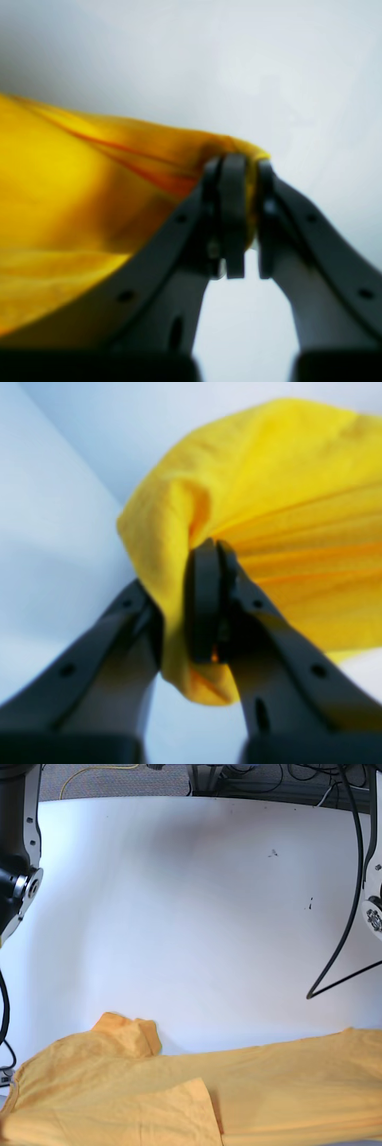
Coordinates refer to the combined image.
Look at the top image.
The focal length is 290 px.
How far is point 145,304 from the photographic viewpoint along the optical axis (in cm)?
6.0

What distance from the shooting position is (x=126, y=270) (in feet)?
0.23

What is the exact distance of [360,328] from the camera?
46mm

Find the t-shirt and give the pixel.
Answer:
[39,180]

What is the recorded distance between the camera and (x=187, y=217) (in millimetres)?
89

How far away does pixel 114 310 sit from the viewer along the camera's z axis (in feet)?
0.19

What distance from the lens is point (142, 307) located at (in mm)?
59
